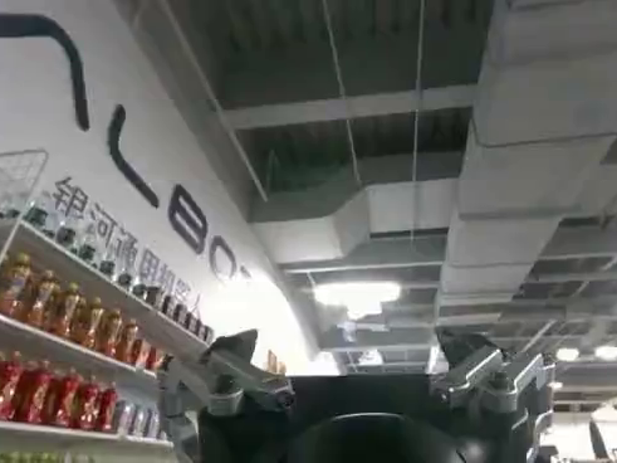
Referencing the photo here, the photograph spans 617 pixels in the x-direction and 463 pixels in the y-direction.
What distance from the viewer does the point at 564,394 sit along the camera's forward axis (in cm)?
651.5

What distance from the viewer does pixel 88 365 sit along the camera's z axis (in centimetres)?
155.5

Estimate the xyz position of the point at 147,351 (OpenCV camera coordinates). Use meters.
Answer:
(-0.675, 0.505, 1.775)

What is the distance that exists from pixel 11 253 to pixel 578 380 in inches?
305.26

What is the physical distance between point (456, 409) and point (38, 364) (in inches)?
58.77

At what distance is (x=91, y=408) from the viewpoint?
4.586 ft

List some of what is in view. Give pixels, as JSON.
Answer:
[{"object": "ceiling", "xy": [427, 139]}]

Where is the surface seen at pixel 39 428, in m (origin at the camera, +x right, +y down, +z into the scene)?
(-0.775, 0.567, 1.221)

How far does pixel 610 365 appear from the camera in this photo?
243.00 inches

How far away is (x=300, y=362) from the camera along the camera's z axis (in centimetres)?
504.2

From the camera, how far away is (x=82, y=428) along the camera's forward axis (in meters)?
1.35

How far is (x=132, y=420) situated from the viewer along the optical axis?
5.419 ft

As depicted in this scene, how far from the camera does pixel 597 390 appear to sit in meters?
6.38

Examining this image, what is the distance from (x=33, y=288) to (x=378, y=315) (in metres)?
5.07
